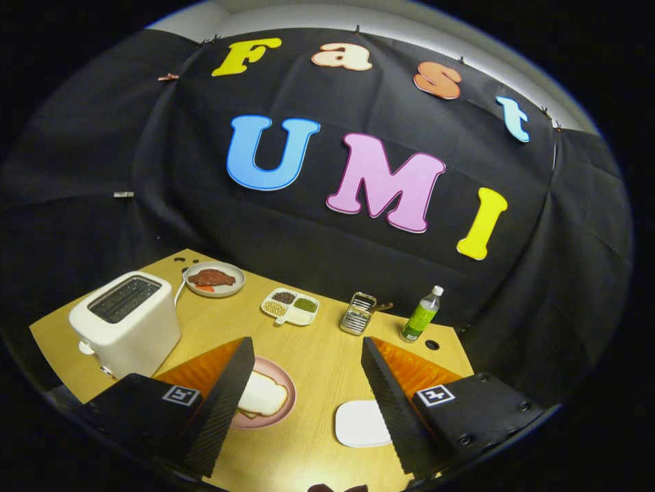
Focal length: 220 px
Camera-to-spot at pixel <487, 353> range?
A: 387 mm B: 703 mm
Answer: B
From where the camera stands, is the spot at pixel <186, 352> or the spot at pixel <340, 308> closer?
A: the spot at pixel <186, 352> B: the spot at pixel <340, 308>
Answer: A
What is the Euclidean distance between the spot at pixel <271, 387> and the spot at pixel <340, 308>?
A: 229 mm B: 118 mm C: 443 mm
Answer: C
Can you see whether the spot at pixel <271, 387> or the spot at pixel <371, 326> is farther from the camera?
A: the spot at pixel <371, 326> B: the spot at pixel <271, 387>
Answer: A
